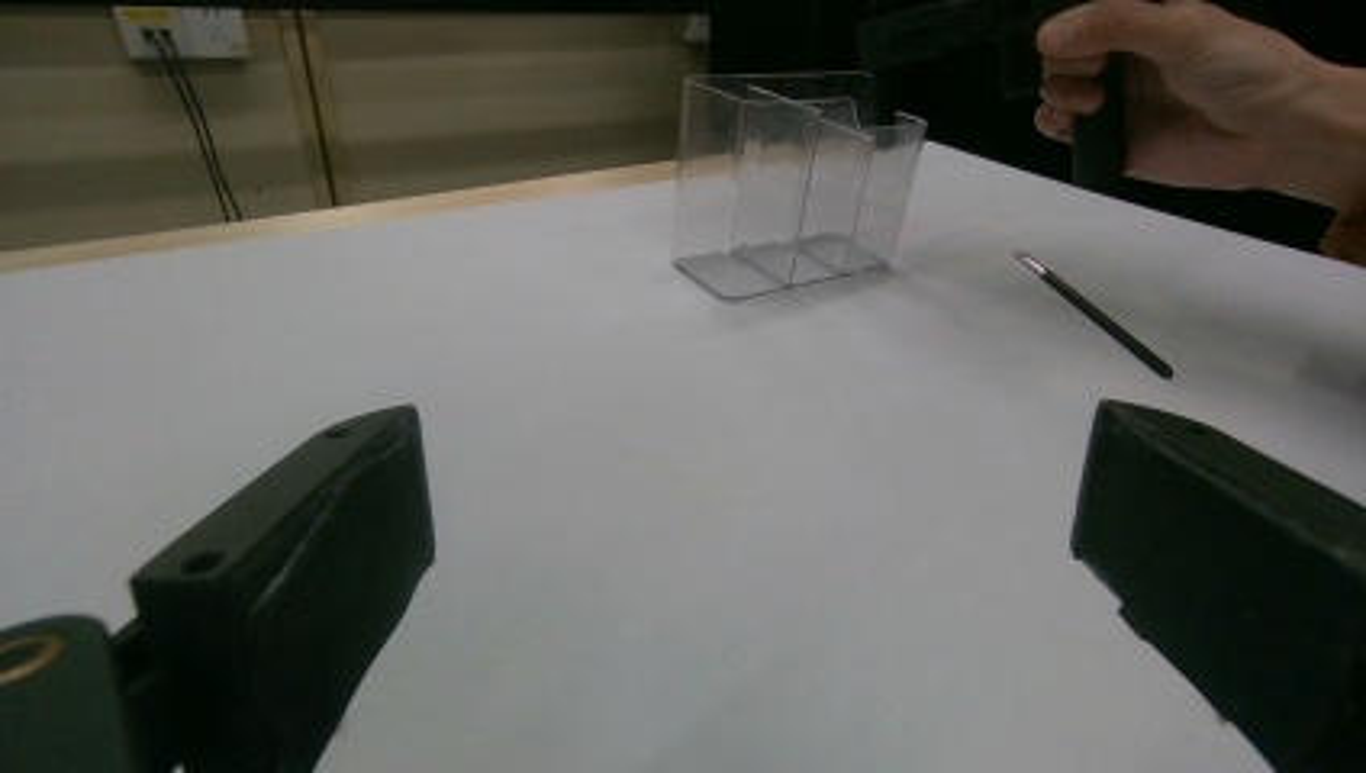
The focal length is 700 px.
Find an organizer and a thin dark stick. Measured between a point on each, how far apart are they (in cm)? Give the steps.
Organizer: at (794, 172), depth ≈ 34.2 cm
Thin dark stick: at (1035, 265), depth ≈ 43.7 cm
Offset in the image plane ≈ 16.9 cm
Depth offset = 43.7 − 34.2 = 9.5 cm
Distance = √(offset in the image plane² + depth offset²) = √(16.9² + 9.5²) = 19.4 cm
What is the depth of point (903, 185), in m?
0.39
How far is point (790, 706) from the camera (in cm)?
17.7
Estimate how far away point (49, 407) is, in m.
0.25
